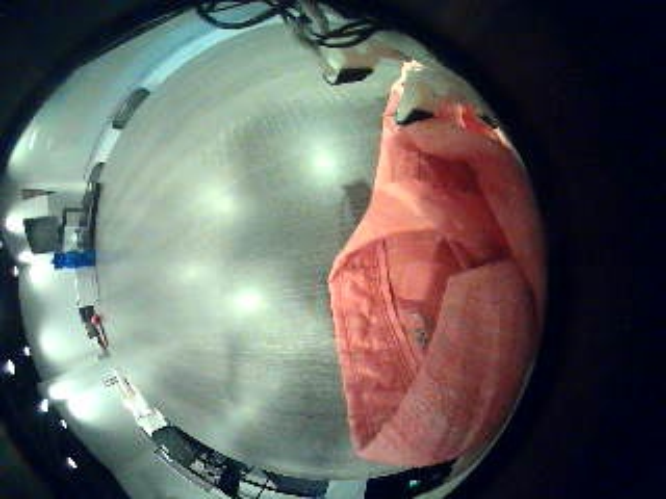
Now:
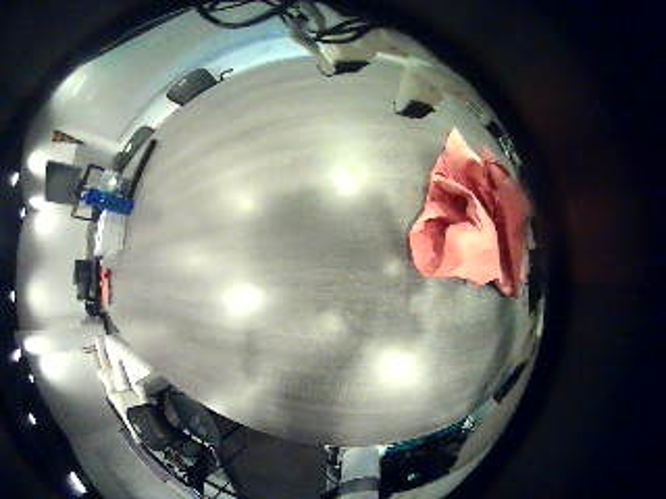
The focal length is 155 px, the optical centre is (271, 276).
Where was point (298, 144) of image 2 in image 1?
[172, 160]
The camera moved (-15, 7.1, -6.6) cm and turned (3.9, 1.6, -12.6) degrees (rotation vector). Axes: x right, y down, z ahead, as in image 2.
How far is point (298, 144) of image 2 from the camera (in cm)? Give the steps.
In image 1: (172, 160)
Lens distortion: too large to triangulate
Depth by eye ≈ 22.6 cm
